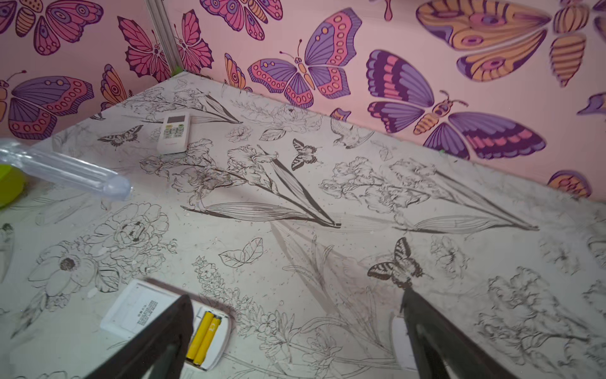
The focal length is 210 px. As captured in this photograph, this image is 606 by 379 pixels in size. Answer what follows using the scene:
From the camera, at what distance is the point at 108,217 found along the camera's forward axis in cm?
35.1

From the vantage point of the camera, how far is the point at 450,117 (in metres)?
0.465

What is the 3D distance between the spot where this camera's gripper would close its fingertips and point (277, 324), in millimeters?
205

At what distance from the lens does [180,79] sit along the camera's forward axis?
665 millimetres

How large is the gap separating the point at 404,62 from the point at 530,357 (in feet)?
1.546

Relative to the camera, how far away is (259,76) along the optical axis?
24.66 inches

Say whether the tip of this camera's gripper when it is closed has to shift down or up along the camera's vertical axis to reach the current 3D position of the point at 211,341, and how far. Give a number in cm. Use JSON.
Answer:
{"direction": "down", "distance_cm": 11.4}

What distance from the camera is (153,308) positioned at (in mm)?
256

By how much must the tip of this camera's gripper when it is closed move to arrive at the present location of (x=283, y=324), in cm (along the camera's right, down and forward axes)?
(-1.6, 11.2, 17.0)

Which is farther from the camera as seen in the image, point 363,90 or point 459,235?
point 363,90

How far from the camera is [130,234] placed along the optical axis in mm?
334

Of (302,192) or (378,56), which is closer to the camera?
(302,192)

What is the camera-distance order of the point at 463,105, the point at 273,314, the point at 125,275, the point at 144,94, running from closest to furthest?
1. the point at 273,314
2. the point at 125,275
3. the point at 463,105
4. the point at 144,94

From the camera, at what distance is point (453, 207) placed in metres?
0.384

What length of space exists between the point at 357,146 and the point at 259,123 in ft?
0.798

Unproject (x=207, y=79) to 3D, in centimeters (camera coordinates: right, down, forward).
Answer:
(-28.1, -30.7, 67.0)

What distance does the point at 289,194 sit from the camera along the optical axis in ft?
1.288

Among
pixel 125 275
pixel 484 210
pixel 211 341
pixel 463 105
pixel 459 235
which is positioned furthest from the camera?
pixel 463 105

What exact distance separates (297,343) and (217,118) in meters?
0.482

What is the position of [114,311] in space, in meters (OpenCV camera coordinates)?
(-0.217, 0.141, 0.253)

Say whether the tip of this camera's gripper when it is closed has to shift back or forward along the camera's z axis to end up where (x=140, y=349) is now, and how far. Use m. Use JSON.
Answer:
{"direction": "back", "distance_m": 0.029}

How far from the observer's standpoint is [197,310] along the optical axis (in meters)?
0.255

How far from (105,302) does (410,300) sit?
35.9 cm

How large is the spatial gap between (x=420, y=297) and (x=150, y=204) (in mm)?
416

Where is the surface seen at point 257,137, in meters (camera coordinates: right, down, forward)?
(-0.092, -0.102, 0.497)

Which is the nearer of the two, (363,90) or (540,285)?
(540,285)

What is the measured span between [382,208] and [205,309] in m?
0.306
